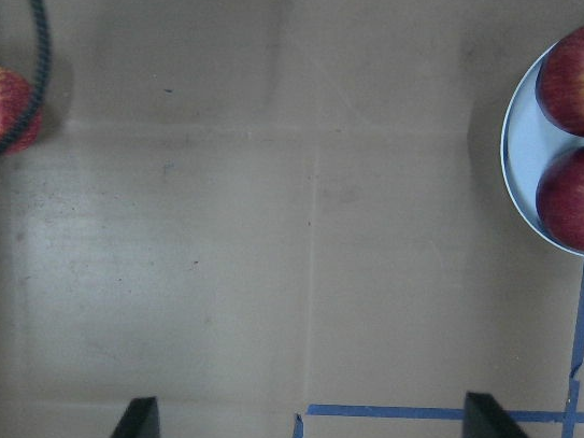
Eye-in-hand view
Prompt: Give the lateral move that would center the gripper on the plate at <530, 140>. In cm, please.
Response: right 19.1

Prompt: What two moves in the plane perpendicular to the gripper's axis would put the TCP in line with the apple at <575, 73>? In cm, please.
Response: right 18.8, then up 14.4

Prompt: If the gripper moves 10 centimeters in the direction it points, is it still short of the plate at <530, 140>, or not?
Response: Yes.

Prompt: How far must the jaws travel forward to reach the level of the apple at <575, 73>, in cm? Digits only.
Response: 17.9

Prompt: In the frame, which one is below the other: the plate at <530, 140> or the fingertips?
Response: The fingertips.

